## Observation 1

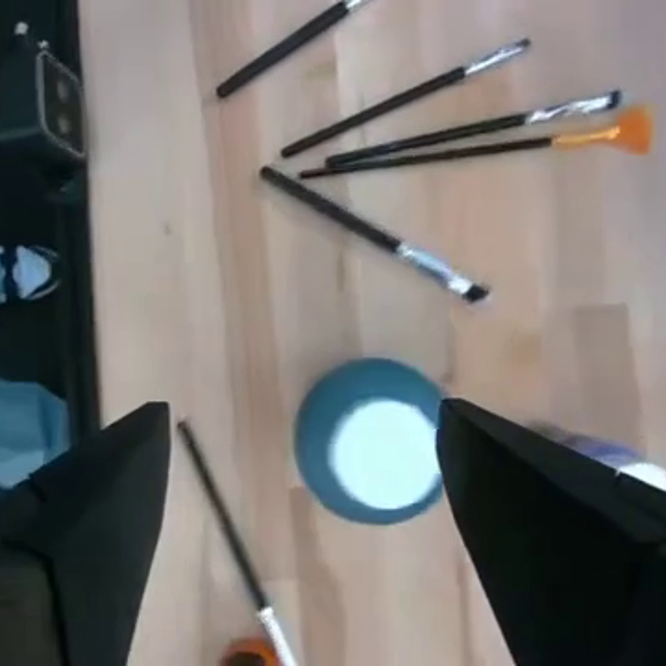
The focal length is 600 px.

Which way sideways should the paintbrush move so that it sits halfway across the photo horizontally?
Left.
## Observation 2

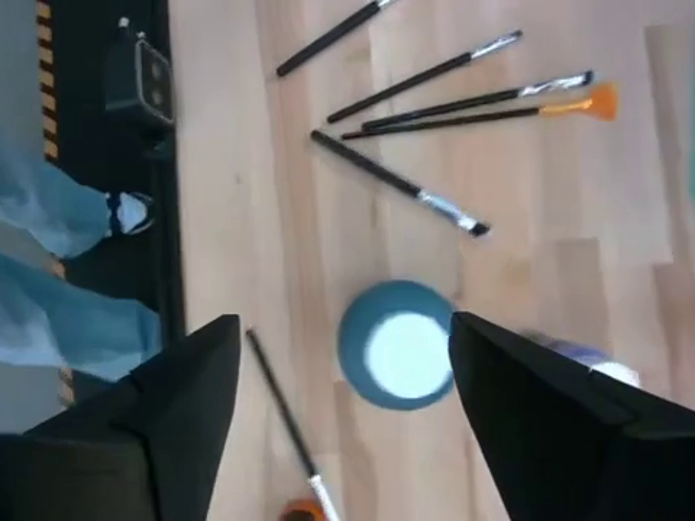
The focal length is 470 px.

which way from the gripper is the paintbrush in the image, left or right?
Right.
